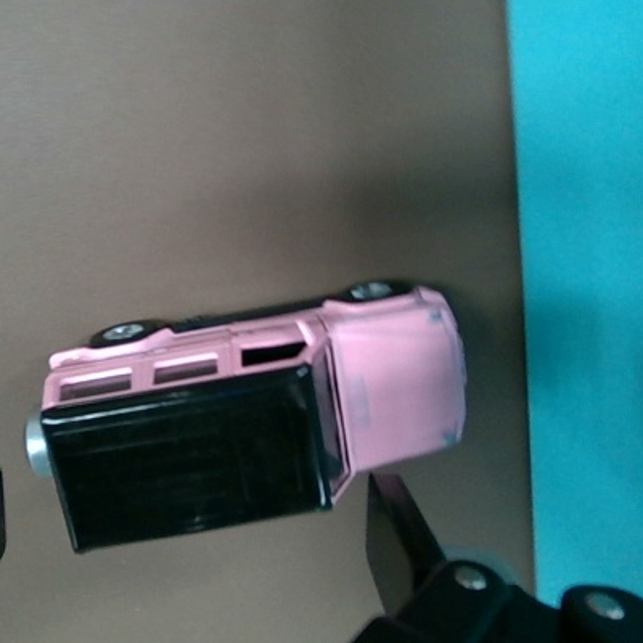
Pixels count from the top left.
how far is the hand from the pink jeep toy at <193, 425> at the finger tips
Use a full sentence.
The pink jeep toy at <193, 425> lies roughly 21mm from the fingertips.
